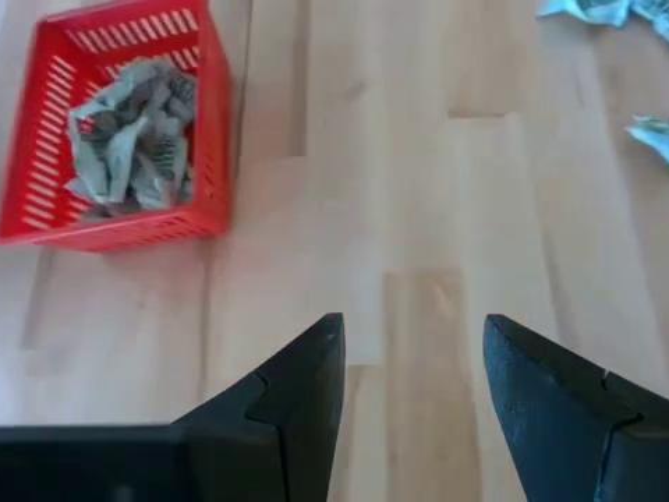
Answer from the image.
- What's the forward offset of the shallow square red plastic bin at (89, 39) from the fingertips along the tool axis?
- approx. 8.4 inches
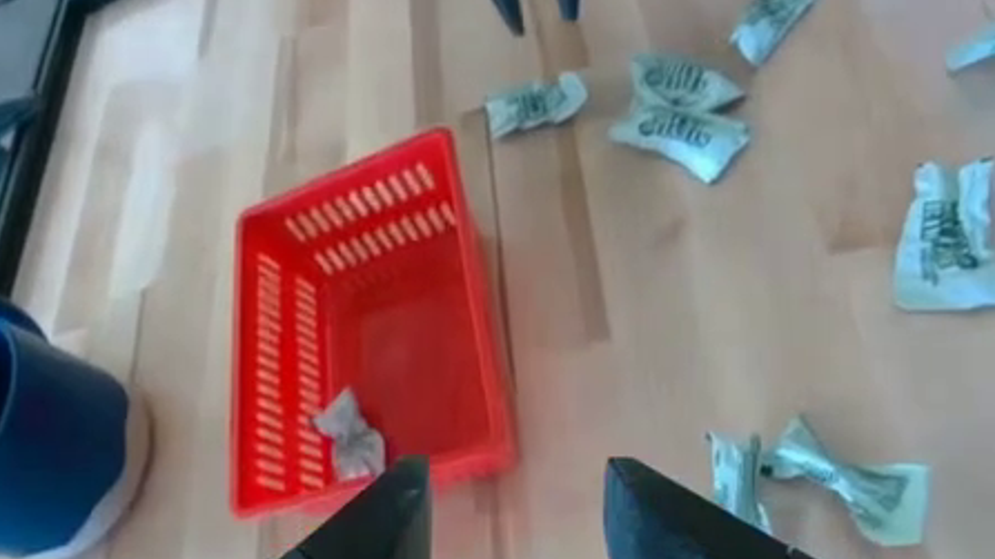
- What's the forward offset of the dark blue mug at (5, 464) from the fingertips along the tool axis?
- approx. 7.0 inches
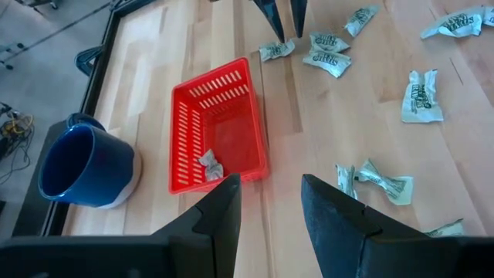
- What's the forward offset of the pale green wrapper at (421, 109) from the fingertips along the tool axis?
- approx. 5.9 inches
